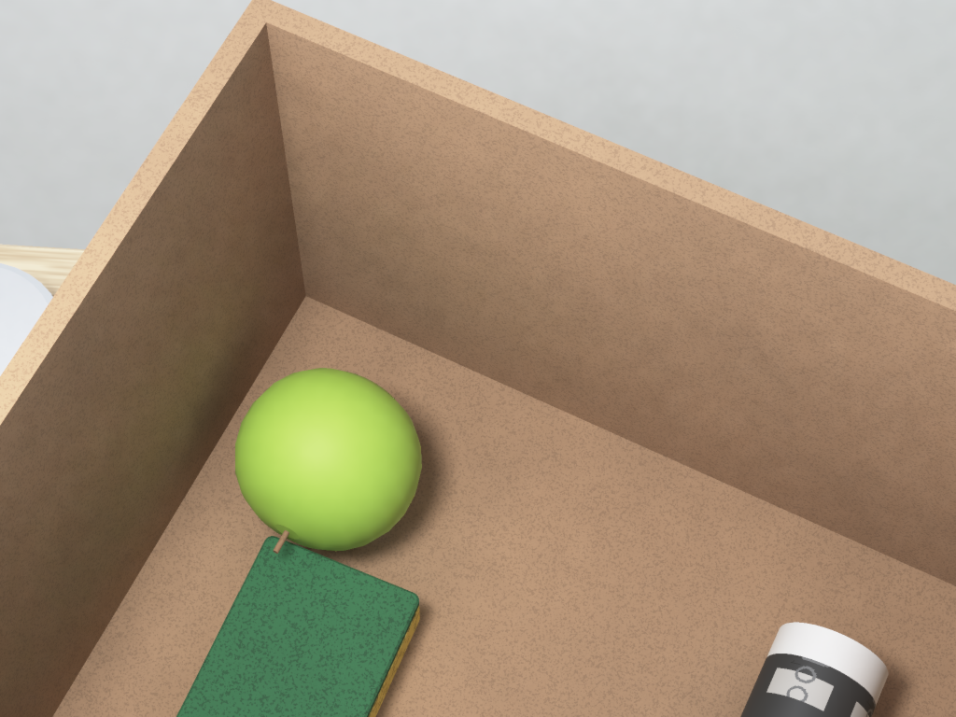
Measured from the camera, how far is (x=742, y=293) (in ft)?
2.365

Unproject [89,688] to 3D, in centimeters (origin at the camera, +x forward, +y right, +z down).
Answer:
(82.4, -16.7, 14.2)

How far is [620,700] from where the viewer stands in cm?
82.4

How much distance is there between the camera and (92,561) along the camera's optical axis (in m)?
0.784

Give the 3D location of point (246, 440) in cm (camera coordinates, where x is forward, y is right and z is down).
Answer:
(80.7, -9.7, 3.4)

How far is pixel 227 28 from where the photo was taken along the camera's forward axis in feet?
4.308

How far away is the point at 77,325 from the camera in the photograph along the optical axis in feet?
2.186

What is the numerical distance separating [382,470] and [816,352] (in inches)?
7.38

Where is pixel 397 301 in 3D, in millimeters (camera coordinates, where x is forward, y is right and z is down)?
(867, -37, -26)

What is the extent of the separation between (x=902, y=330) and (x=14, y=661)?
362 mm

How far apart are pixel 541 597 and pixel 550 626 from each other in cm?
1.4

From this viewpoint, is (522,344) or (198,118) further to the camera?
(522,344)

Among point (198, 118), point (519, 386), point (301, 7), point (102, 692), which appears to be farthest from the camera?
point (301, 7)

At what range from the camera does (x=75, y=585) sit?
776mm

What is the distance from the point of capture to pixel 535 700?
0.824 m

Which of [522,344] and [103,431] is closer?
[103,431]

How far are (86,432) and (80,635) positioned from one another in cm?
12.9

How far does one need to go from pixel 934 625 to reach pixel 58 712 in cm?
38.2

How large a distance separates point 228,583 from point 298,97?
0.742 feet

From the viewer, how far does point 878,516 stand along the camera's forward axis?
82.6 centimetres

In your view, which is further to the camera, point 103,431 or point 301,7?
point 301,7

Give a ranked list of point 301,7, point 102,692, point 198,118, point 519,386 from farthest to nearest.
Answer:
point 301,7
point 519,386
point 102,692
point 198,118

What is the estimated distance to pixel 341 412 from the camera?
795 millimetres
